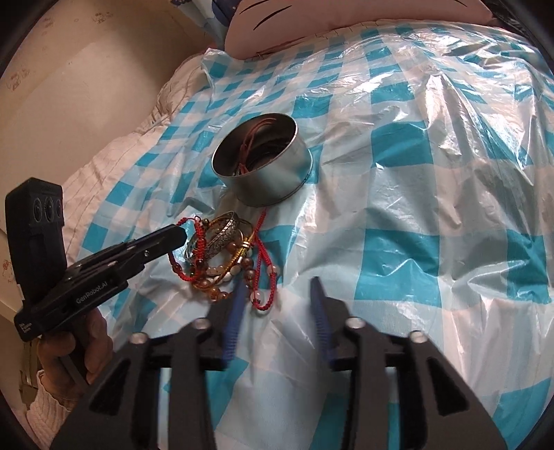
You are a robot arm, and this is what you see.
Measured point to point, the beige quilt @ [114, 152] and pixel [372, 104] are 63.6 centimetres apart.
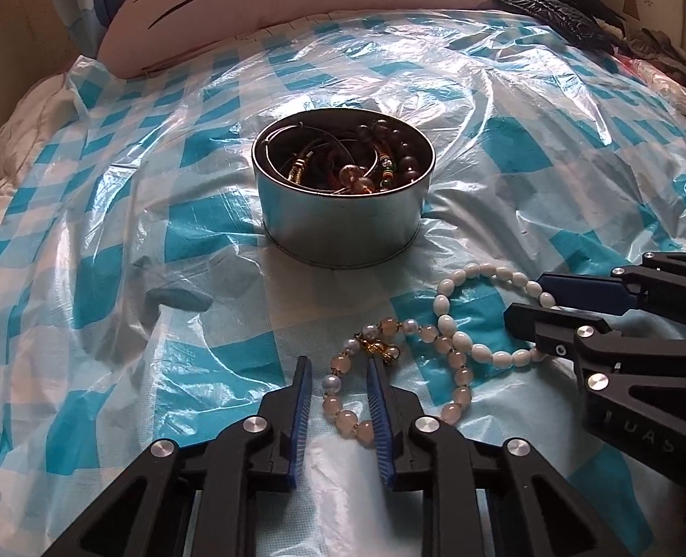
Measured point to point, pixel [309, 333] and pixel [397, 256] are 6.3 centimetres apart.
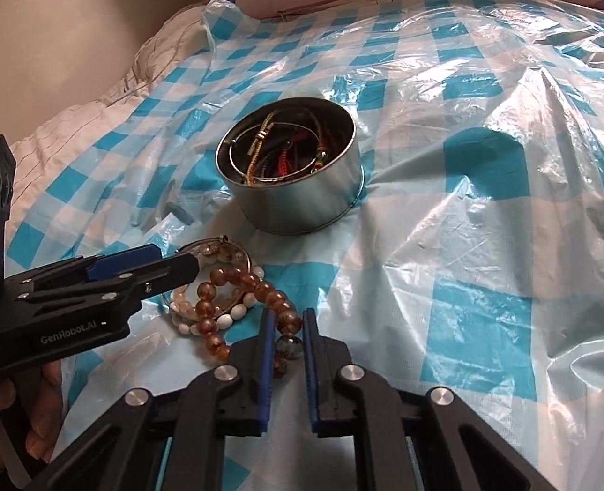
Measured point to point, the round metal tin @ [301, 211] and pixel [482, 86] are 19.7 centimetres apart.
